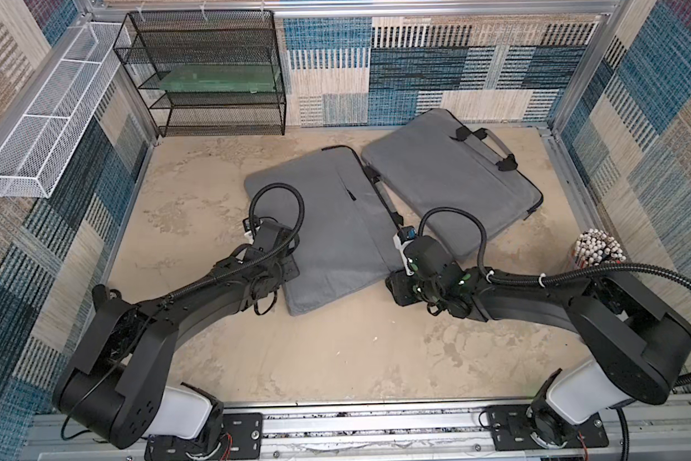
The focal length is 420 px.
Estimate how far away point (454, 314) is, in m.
0.685
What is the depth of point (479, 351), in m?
0.846
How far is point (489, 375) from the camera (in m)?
0.817
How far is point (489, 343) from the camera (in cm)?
85.4
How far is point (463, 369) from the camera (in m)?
0.824
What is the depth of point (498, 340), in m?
0.858
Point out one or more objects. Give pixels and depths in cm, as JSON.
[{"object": "grey zippered laptop sleeve", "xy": [349, 241], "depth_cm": 96.2}]
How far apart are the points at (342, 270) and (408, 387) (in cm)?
25.6
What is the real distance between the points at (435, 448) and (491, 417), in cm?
11.7
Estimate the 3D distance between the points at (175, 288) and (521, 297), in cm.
45.4
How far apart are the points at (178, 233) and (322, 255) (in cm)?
36.4
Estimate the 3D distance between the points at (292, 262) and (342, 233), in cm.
18.0
